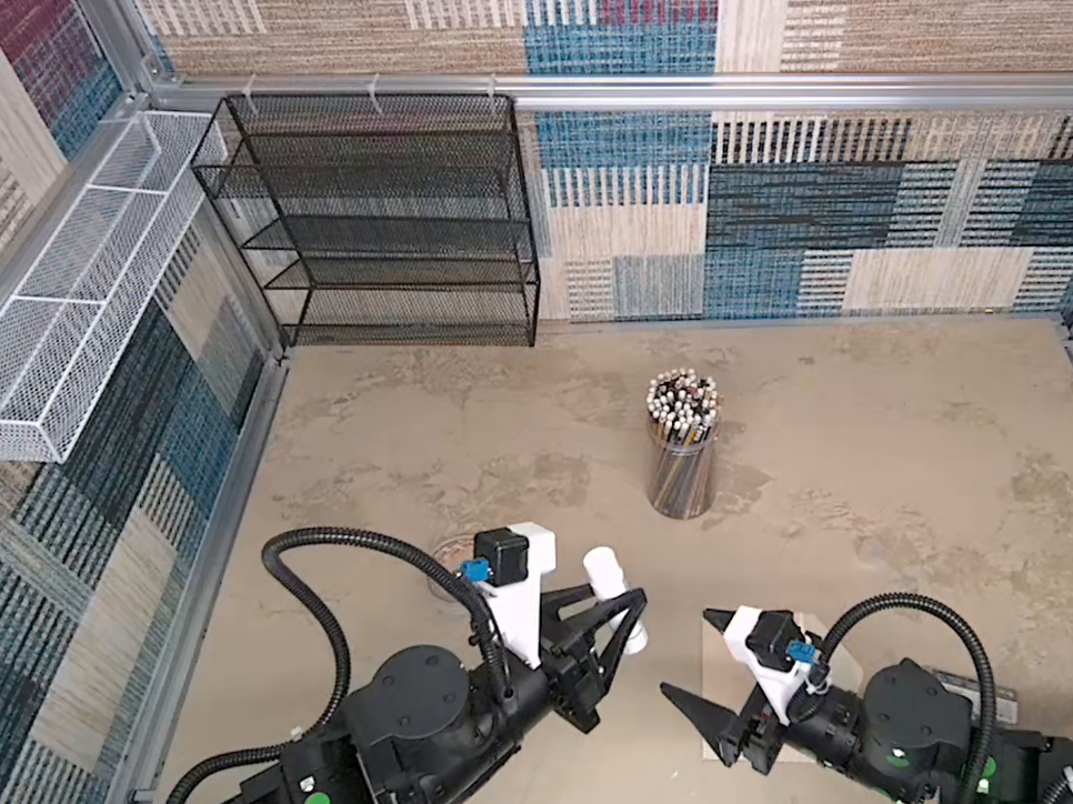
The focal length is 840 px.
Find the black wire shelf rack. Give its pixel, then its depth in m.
(353, 220), 1.111 m
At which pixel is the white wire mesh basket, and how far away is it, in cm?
(22, 392), 71.3 cm
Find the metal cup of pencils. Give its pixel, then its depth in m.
(681, 404), 0.890 m
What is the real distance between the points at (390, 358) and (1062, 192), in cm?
93.7
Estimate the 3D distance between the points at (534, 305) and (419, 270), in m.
0.184
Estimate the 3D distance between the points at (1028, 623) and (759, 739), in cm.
46.4
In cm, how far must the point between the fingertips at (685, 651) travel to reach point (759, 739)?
10.7
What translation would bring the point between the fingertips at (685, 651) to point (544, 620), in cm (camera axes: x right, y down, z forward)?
-10.5, -5.3, -10.6
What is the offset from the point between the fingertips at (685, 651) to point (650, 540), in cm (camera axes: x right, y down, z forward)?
-2.9, -4.1, 32.8
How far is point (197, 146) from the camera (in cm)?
87.7
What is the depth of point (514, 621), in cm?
56.2
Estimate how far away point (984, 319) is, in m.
1.258
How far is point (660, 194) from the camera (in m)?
1.098
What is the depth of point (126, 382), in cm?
92.5
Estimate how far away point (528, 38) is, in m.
0.924
